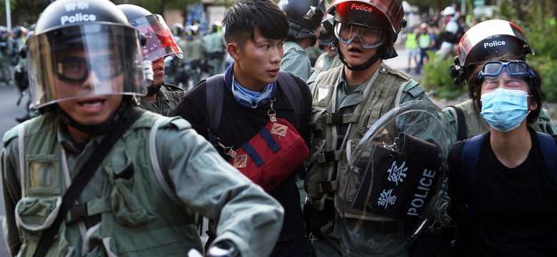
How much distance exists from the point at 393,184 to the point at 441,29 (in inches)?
873

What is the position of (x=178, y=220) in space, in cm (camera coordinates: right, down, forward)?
(-35, 32, 226)

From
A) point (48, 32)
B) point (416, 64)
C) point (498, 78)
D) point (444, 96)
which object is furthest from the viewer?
point (416, 64)

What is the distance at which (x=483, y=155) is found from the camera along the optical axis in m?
3.09

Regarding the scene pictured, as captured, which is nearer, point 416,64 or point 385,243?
point 385,243

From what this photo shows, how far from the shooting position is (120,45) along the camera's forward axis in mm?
2221

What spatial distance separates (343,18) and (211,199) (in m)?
1.90

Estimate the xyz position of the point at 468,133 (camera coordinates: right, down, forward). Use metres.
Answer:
(1.03, 0.03, 3.54)

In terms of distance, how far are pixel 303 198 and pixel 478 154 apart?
141cm

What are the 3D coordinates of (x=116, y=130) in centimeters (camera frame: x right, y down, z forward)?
(-55, 1, 222)

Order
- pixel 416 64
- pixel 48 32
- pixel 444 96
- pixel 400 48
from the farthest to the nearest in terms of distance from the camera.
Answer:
pixel 400 48
pixel 416 64
pixel 444 96
pixel 48 32

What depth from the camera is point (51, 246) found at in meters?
2.18

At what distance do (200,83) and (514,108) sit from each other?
4.85 feet

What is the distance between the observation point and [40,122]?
7.58 ft

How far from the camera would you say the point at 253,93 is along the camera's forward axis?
3.14 metres

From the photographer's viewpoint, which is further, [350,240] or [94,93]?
[350,240]

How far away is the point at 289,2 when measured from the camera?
19.0 feet

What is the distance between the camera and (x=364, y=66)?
11.7 feet

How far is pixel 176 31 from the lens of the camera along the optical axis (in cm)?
2084

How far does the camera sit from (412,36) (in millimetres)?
26938

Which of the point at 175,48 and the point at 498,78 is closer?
the point at 498,78

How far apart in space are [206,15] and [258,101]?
53864 mm

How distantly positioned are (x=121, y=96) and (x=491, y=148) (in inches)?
69.5
